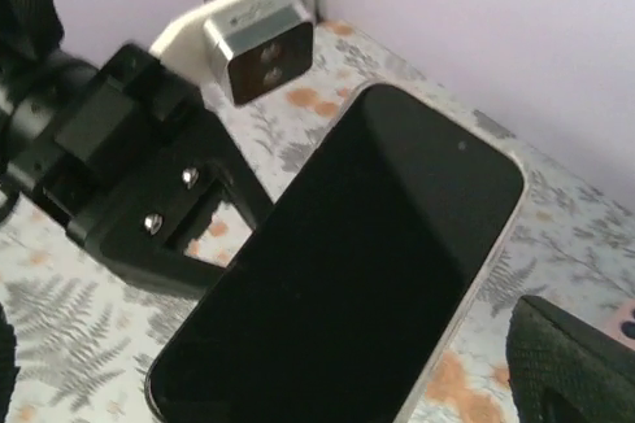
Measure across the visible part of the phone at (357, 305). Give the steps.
Actual size ≈ 7.1 cm
Edge pixels: (258, 230), (433, 362)
Size in pixels = √((433 - 258)² + (362 - 230)²) = 219 px
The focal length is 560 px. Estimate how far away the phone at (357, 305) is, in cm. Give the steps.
Distance from the camera = focal length × actual size / size in pixels = 560 × 7.1 / 219 = 18.2 cm
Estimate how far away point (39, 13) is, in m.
0.218
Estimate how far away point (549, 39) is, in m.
0.533
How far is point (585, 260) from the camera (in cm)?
49.5
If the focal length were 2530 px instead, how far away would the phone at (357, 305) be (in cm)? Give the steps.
Distance from the camera = focal length × actual size / size in pixels = 2530 × 7.1 / 219 = 82.0 cm
